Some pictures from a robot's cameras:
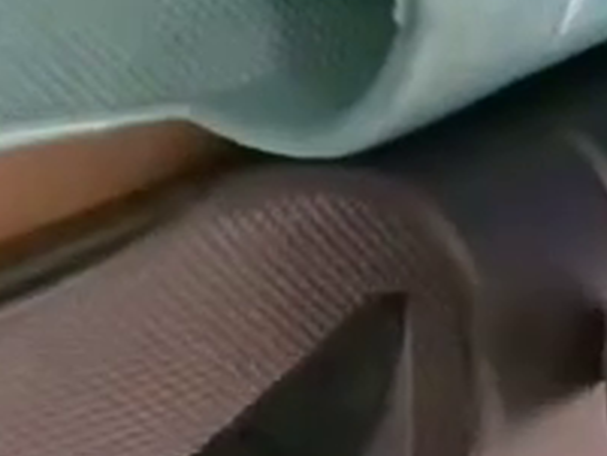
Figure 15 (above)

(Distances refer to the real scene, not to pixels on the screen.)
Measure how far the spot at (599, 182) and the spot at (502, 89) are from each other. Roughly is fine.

Approximately 18 millimeters.

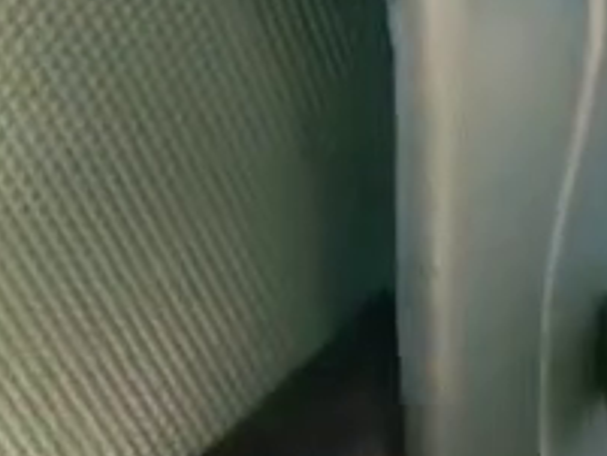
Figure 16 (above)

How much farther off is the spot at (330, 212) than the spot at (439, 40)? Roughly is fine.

That's about 27 millimeters.

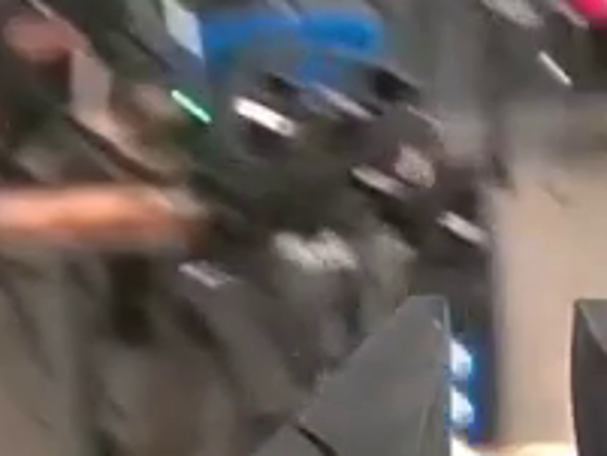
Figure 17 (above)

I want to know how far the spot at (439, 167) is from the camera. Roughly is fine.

Somewhere near 559 millimeters.

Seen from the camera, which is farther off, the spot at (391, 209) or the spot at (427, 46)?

Probably the spot at (427, 46).

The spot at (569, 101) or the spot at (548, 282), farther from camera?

The spot at (569, 101) is farther.

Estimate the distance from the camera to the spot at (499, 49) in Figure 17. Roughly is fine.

Around 4776 millimeters.

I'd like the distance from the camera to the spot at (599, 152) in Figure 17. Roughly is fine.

The camera is 4743 millimeters from the spot at (599, 152) in Figure 17.

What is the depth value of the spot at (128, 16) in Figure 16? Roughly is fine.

101 millimeters.

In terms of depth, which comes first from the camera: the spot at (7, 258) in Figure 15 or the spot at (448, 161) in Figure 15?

The spot at (448, 161) in Figure 15 is closest.

